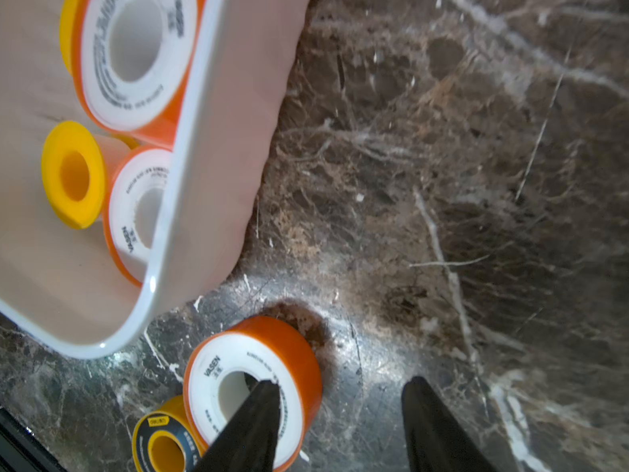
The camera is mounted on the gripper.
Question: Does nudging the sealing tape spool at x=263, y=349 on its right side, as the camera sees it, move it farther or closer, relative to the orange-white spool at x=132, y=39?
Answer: Closer

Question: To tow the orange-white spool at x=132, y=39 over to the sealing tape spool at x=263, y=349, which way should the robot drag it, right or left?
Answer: Right

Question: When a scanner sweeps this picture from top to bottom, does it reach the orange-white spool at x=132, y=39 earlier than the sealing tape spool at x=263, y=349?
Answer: Yes

